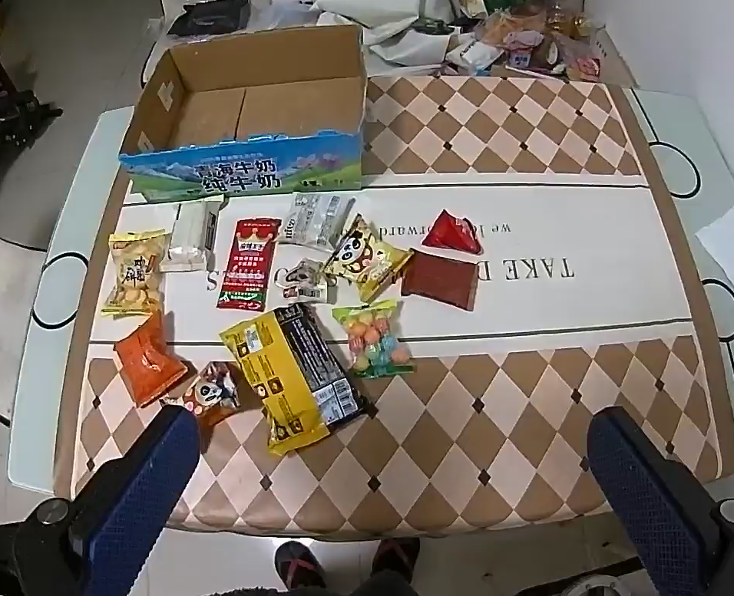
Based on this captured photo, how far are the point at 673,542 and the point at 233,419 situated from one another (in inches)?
20.62

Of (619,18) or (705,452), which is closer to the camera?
(705,452)

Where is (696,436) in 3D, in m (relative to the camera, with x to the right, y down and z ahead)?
(0.421, 0.186, 0.486)

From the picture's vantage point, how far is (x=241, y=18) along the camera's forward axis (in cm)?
131.9

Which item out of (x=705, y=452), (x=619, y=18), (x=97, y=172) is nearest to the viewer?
(x=705, y=452)

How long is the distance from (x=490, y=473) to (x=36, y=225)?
1910 millimetres

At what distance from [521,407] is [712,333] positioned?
0.32 meters

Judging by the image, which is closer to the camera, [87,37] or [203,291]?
[203,291]

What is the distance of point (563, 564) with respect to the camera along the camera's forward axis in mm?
1039

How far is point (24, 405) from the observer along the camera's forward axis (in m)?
0.55

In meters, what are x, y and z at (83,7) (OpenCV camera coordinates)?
(-1.958, -1.906, 2.319)

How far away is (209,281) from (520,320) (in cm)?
40.7

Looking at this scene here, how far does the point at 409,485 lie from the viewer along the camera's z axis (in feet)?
1.63

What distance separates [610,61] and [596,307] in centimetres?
90.6

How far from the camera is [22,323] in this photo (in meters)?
0.93

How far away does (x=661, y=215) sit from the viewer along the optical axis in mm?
627

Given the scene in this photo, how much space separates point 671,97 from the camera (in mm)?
744

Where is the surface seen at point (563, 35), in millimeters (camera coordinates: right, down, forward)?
(564, -759, 1135)

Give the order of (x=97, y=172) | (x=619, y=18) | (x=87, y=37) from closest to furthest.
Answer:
(x=97, y=172)
(x=619, y=18)
(x=87, y=37)

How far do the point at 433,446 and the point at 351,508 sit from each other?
0.12m

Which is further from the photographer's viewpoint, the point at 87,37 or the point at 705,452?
the point at 87,37

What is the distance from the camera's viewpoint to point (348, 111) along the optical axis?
72.0cm

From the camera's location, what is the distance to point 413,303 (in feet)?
1.92
